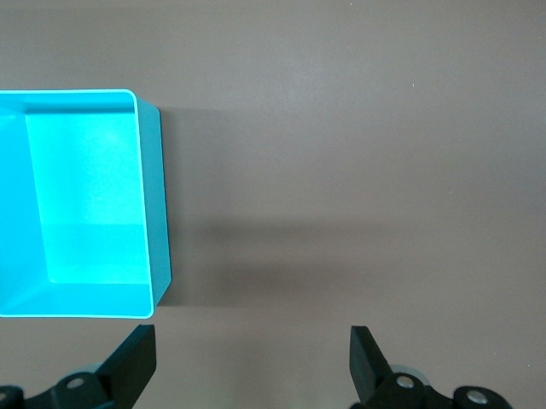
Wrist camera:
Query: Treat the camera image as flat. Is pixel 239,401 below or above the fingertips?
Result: Below.
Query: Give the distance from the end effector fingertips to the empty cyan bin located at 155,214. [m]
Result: 0.379 metres.
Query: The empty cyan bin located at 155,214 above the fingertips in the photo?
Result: Yes.
